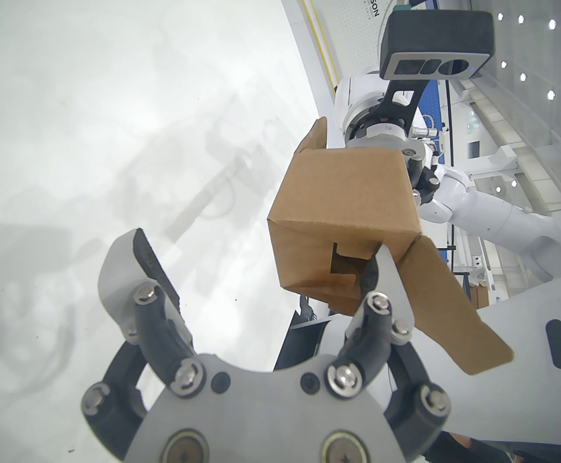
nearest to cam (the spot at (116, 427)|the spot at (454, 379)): spot at (116, 427)
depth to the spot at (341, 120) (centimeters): 28.0
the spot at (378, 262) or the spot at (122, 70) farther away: spot at (122, 70)
